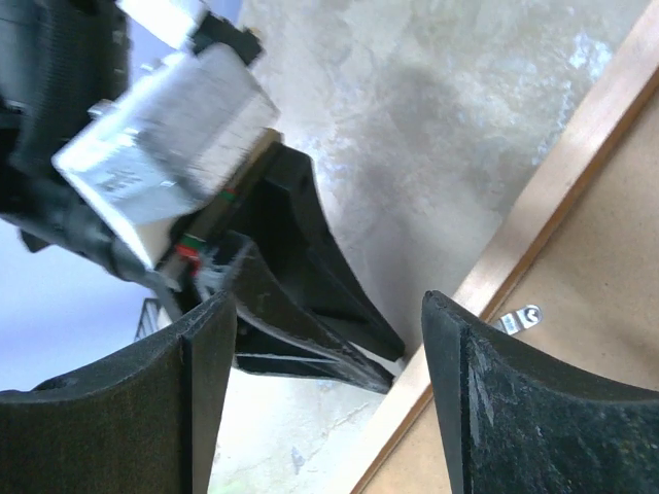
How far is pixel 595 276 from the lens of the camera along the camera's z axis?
158 mm

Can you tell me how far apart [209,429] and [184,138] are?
0.07 metres

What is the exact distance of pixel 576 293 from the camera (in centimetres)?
16.3

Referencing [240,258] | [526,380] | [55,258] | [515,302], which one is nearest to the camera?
[526,380]

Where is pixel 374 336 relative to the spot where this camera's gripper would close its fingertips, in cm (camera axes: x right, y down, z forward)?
(2.2, 2.6, 7.1)

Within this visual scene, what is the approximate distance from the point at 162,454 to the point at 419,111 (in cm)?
20.5

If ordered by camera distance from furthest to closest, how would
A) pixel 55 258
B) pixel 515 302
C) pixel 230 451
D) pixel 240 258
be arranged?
pixel 55 258
pixel 230 451
pixel 515 302
pixel 240 258

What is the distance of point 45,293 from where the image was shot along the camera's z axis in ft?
1.87

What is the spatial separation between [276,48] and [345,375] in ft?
0.92

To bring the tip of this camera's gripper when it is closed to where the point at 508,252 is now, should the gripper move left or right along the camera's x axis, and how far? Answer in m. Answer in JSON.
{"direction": "right", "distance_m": 0.068}

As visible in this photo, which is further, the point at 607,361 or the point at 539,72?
the point at 539,72

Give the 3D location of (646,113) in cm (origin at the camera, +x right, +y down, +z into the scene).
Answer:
(10.4, -4.4, 14.6)

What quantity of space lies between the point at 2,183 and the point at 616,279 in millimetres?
248

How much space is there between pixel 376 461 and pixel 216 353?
5.77 inches

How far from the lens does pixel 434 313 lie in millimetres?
131

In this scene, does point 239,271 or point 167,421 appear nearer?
point 167,421

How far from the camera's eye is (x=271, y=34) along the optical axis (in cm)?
38.5

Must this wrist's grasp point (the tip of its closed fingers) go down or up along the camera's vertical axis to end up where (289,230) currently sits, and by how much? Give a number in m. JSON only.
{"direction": "up", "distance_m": 0.025}

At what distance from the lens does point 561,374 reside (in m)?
0.08

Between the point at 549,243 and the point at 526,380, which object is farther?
the point at 549,243

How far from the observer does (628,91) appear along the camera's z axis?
144 mm

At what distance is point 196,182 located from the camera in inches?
4.19

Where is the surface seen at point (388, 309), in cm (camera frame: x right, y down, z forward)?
(3.3, 3.5, 24.7)

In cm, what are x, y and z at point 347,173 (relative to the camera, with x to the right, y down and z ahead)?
(1.1, -4.7, 28.6)

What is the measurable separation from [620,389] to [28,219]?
22.3 cm

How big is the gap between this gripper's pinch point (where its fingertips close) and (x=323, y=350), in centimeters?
5.2

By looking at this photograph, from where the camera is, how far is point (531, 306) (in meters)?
0.17
